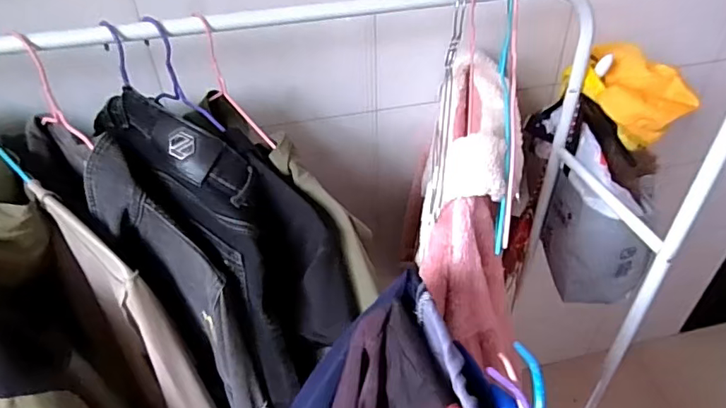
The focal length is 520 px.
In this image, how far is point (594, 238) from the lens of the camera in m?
0.781

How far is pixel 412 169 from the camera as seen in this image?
0.936m

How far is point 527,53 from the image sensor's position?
849mm

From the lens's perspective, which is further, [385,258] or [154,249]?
[385,258]

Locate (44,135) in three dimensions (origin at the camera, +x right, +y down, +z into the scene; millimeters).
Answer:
(-387, -84, 637)

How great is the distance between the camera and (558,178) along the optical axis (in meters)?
0.833

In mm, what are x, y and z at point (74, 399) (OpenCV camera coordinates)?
(-315, 214, 572)

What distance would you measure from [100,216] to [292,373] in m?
0.307

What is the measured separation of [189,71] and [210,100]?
10.8cm

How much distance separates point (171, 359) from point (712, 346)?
5.205ft

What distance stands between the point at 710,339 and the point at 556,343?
0.658 metres

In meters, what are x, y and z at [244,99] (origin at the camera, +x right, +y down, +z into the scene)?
(-0.179, -0.158, 0.790)

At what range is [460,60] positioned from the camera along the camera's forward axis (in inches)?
28.78

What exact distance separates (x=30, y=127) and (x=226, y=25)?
27.4 cm

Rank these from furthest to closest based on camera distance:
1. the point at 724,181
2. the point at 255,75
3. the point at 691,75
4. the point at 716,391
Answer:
the point at 716,391
the point at 724,181
the point at 691,75
the point at 255,75

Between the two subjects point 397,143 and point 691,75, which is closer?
point 397,143

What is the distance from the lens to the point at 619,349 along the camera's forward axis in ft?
2.445

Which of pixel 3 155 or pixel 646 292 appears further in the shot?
pixel 646 292

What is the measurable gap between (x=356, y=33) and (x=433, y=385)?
546 millimetres

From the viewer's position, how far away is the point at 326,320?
2.102ft

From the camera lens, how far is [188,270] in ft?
1.973

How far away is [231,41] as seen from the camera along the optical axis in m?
0.718

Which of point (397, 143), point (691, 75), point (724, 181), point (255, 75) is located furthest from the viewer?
point (724, 181)
